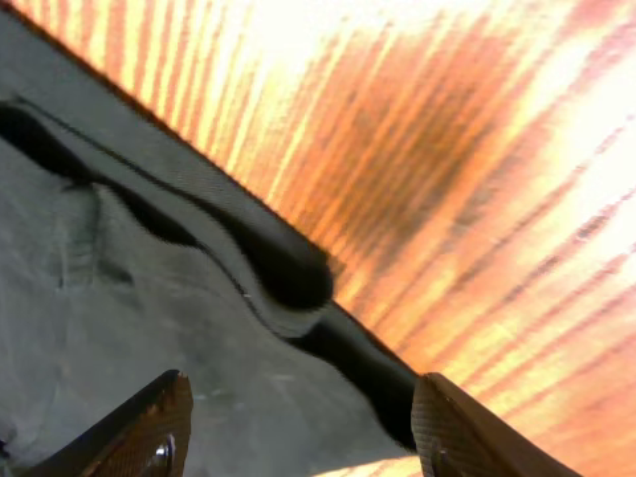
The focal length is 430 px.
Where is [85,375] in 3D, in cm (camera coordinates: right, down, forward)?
(-12.2, 7.2, 21.9)

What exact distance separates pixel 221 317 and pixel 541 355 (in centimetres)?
10.2

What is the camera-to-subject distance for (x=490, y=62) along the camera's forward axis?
0.277 feet

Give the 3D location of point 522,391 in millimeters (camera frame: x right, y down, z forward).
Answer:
(62, 47, 133)

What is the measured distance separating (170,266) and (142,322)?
1.73 inches

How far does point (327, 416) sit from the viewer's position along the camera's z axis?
16.1cm

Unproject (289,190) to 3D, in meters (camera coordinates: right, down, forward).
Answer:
(-0.008, -0.013, 0.118)

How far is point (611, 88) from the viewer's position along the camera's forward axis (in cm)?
8.1

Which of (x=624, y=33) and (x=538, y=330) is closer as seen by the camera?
(x=624, y=33)

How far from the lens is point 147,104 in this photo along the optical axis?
0.380 ft

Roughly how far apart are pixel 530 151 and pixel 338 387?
0.317ft

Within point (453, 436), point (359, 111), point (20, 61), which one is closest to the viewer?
point (453, 436)

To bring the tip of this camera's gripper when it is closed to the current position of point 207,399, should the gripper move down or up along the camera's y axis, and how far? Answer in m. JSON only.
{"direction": "down", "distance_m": 0.037}

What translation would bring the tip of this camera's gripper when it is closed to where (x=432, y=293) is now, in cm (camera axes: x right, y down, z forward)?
(3.6, -1.9, 2.7)

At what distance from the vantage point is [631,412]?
124 millimetres

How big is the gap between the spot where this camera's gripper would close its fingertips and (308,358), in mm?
51

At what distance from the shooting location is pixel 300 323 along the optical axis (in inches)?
5.10

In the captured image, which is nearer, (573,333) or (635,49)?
(635,49)

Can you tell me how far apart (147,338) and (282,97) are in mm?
126

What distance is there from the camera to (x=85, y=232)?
0.137 metres

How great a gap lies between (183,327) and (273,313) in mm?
55

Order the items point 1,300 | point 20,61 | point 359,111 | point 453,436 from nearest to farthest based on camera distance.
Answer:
1. point 453,436
2. point 359,111
3. point 20,61
4. point 1,300

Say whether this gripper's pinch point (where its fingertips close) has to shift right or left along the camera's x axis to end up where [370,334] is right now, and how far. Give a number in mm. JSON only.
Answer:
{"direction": "right", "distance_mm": 21}

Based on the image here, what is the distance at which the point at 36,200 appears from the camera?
132 millimetres

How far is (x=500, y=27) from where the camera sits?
0.264ft

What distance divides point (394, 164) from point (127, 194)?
0.275 ft

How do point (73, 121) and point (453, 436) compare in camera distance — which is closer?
point (453, 436)
